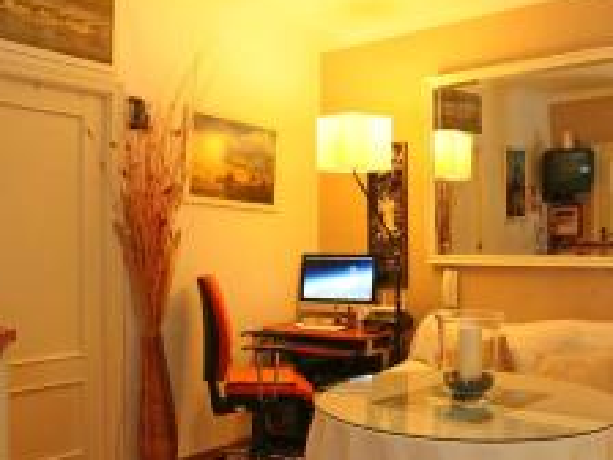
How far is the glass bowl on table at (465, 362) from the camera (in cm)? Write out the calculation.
Edge pixels: (469, 311), (469, 403)
Actual size ≈ 28.2 cm
Apparent size = 403 − 311 = 92 px
Focal length ≈ 690 px
Distance from the camera = focal length × actual size ÷ apparent size = 690 × 28.2 ÷ 92 = 211.5 cm
